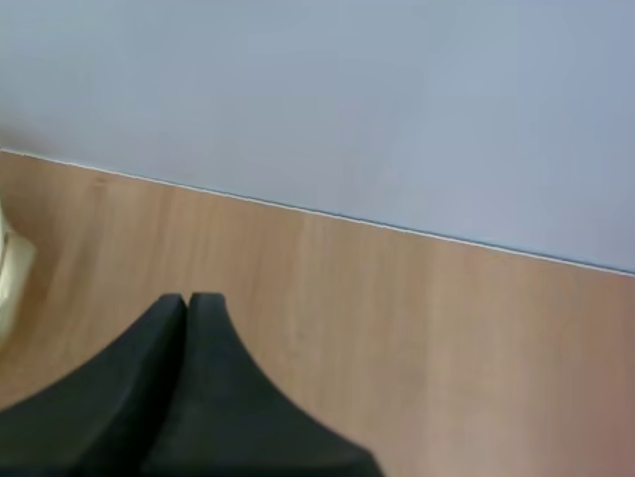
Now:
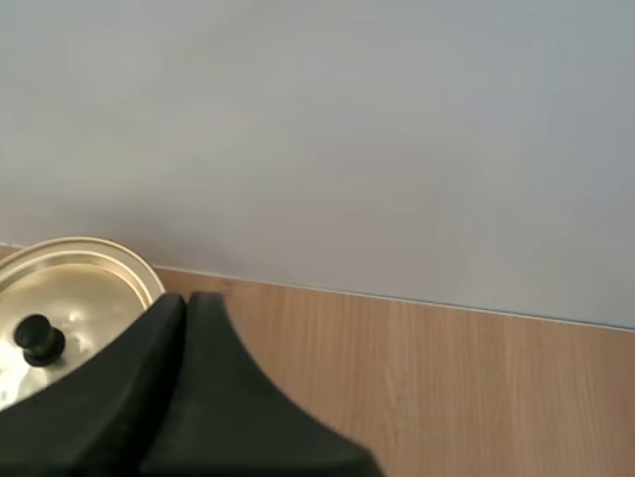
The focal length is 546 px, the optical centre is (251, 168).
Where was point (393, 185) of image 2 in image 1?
[317, 68]
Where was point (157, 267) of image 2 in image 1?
[10, 151]
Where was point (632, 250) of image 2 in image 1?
[618, 180]
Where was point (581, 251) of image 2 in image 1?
[552, 176]
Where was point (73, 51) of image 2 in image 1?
out of view
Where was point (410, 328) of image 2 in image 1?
[322, 247]
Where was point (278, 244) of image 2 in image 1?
[160, 136]
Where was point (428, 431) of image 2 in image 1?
[329, 371]
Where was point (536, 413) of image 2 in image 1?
[456, 353]
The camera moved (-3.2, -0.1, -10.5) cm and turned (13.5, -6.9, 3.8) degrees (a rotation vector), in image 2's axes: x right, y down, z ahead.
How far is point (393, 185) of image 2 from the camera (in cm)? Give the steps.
Match in image 1: (317, 68)
Lens distortion: small
Corrected for the turn = (317, 68) rotated by (-13.5, 6.9, -3.8) degrees = (381, 191)
Parallax in x = 381 − 393 = -12 px
Pixels from centre = 381 − 251 = 130 px
Depth = (focal length × move right − pixels from centre × move ahead) ÷ parallax = (546 × (-3.2) − 130 × (-10.5)) ÷ (-12) = (-1747.2 − (-1365)) ÷ (-12) = -382.2 ÷ (-12) = 31.8 cm
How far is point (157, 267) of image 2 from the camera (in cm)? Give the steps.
Match in image 1: (10, 151)
Lens distortion: small
Corrected for the turn = (10, 151) rotated by (-13.5, 6.9, -3.8) degrees = (84, 293)
Parallax in x = 84 − 157 = -73 px
Pixels from centre = 84 − 251 = -167 px
Depth = (focal length × move right − pixels from centre × move ahead) ÷ parallax = (546 × (-3.2) − (-167) × (-10.5)) ÷ (-73) = (-1747.2 − 1753.5) ÷ (-73) = -3500.7 ÷ (-73) = 48.0 cm
